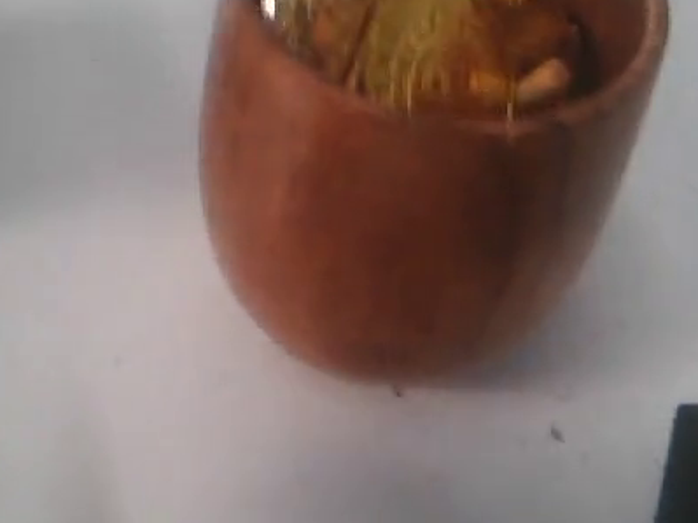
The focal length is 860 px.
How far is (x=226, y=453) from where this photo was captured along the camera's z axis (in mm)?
161

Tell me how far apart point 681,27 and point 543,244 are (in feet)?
0.50

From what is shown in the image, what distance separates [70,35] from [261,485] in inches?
5.02

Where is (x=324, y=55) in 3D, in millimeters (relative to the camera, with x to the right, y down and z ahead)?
(-4, -31, 129)

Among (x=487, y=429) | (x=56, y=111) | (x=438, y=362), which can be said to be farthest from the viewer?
(x=56, y=111)

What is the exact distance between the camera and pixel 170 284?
0.18 meters

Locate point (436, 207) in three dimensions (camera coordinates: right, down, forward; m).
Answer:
(0.012, -0.007, 0.117)

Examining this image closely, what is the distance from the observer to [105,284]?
17.8cm

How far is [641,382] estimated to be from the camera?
0.18 meters

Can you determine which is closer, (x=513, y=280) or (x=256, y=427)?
(x=513, y=280)

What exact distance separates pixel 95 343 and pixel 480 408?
0.08m

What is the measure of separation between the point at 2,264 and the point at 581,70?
12.0cm

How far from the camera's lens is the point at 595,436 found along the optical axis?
173 mm

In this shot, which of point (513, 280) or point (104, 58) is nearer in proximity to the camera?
point (513, 280)

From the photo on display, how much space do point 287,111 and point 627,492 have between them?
0.10 meters

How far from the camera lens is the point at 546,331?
18.5 cm

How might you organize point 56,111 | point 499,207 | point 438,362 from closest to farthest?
1. point 499,207
2. point 438,362
3. point 56,111

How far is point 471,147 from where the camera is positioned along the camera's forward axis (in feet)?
0.36

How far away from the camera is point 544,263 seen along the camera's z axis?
0.13m

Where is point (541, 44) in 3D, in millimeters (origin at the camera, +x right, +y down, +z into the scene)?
(32, -36, 144)

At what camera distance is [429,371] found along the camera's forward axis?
0.15 m

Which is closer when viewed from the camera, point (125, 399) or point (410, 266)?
point (410, 266)

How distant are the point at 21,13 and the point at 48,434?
11.8 cm
